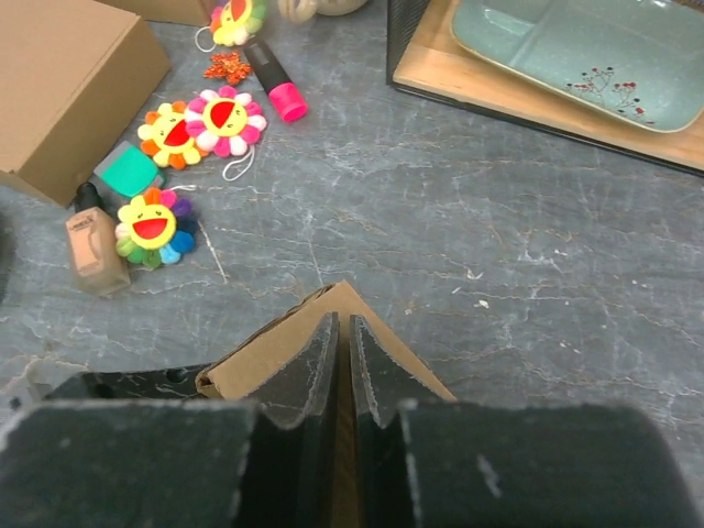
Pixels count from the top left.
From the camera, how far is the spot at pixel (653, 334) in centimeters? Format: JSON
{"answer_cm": 31.5}

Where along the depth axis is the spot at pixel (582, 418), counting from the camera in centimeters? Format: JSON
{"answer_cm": 3.3}

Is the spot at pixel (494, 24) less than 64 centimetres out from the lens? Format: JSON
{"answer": true}

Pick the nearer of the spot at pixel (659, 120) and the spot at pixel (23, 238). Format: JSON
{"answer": "spot at pixel (659, 120)"}

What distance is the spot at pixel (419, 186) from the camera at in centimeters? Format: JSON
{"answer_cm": 37.4}

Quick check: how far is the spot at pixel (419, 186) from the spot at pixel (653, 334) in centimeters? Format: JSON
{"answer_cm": 21.2}

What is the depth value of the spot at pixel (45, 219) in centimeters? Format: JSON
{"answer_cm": 39.9}

